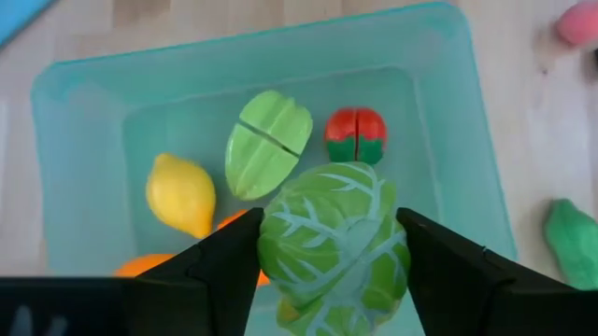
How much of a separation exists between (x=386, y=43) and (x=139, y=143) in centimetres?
20.0

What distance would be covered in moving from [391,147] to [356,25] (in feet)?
0.30

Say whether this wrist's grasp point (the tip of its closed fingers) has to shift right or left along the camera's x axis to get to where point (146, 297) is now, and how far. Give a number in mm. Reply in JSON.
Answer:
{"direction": "left", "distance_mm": 31}

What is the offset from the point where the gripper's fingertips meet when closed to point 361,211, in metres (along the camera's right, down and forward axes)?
(0.005, -0.009, -0.033)

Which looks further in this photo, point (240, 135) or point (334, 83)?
point (334, 83)

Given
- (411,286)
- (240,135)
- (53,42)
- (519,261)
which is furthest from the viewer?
(53,42)

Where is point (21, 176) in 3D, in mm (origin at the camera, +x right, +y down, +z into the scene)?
(-221, 4, 235)

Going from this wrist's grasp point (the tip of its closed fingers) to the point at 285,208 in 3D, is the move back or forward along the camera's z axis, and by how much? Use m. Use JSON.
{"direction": "back", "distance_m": 0.029}

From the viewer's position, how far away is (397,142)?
0.764 ft

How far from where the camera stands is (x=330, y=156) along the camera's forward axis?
0.21 meters

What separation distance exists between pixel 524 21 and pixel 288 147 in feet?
0.71

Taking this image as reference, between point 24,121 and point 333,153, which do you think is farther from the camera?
point 24,121

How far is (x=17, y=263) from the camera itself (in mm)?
226

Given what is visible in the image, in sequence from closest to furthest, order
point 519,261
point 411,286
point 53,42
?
point 411,286 < point 519,261 < point 53,42

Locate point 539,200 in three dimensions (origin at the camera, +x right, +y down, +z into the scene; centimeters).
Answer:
(18.0, 2.2, 22.7)

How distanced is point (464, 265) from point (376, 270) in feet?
0.07

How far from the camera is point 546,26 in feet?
0.78

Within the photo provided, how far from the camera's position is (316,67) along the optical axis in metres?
0.23

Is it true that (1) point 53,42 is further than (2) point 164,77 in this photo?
Yes

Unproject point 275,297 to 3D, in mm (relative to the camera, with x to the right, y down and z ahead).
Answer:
(-20, 93, 223)

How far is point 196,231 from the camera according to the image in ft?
0.67

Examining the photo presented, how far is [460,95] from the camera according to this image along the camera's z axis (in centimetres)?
18.4

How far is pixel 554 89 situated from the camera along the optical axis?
0.23 metres

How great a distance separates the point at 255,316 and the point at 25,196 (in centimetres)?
20.2

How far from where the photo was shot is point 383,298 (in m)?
0.08

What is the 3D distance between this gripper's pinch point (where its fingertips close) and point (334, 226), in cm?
3.5

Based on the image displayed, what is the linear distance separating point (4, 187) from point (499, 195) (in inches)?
13.94
